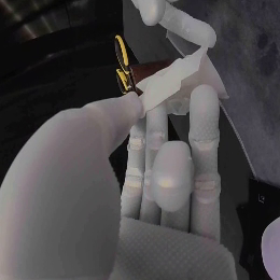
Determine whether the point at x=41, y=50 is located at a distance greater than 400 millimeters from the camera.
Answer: Yes
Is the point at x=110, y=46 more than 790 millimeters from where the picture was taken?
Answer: Yes
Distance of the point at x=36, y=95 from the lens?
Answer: 808 millimeters
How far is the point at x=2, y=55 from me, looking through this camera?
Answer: 722 millimeters
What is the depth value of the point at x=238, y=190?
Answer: 214 millimeters
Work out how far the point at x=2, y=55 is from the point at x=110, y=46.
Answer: 866 millimeters
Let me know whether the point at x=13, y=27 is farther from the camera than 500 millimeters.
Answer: Yes
